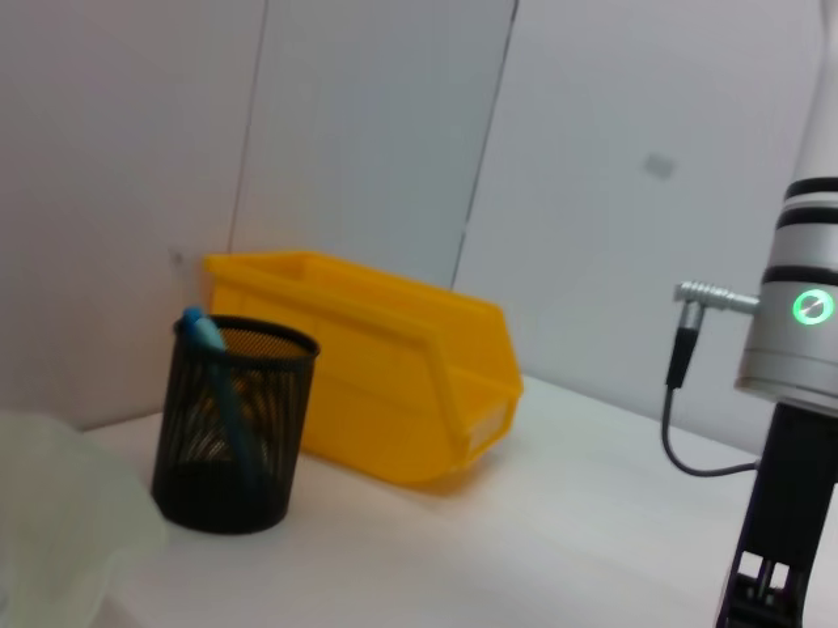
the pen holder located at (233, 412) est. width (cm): 7.4
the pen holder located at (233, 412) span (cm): 12.7
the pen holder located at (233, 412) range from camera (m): 0.424
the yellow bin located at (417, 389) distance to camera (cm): 52.0
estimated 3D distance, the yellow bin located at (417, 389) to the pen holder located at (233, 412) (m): 0.137
